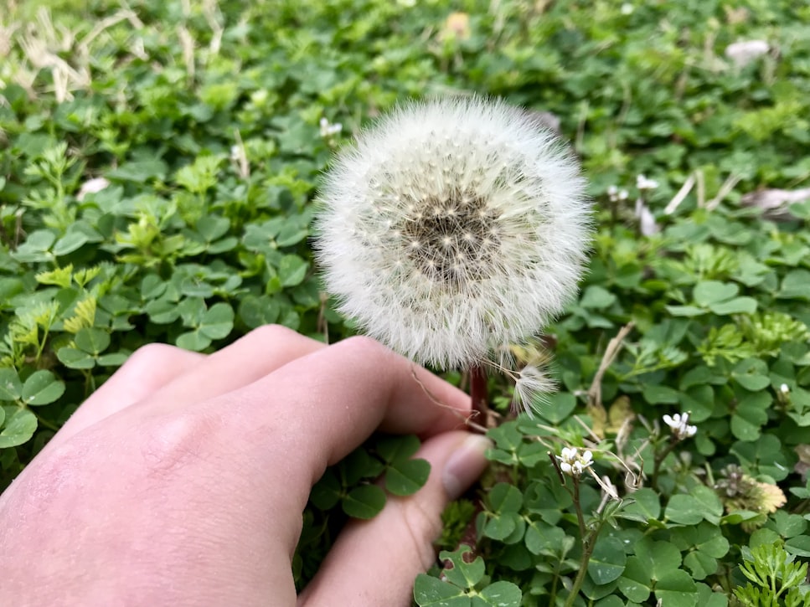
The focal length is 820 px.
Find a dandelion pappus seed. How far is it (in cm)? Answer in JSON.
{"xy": [454, 233], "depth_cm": 15.3}
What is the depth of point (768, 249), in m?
0.207
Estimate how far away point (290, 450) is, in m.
0.137
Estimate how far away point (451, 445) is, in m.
0.167
